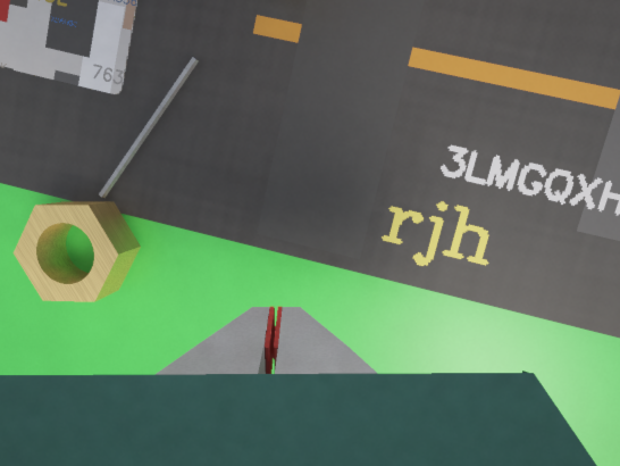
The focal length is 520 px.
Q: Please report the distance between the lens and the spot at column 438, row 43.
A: roughly 19.7 cm
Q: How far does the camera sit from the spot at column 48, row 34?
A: roughly 21.3 cm
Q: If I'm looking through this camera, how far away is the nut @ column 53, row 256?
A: roughly 21.6 cm
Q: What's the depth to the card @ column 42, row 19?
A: roughly 21.2 cm
